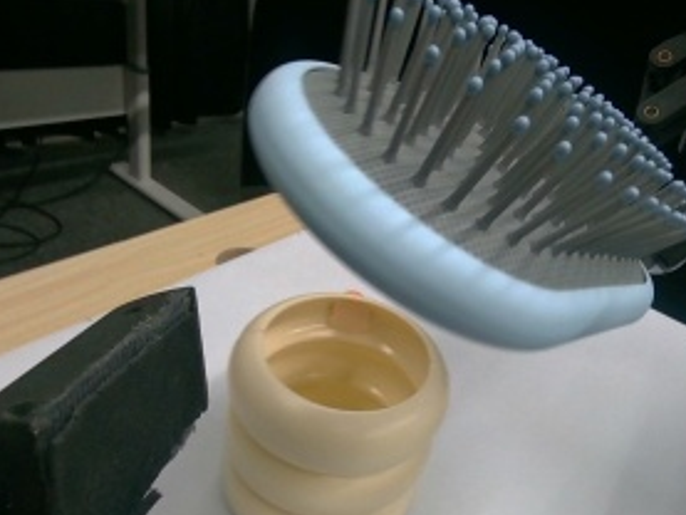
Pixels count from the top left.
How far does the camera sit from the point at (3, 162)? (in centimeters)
187.5 cm

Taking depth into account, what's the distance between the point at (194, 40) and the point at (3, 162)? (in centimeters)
81.3 cm

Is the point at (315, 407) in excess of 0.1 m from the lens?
Yes

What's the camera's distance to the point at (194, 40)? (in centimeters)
221.4 cm

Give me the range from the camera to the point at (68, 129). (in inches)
80.3 in

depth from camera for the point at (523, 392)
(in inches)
15.1 in

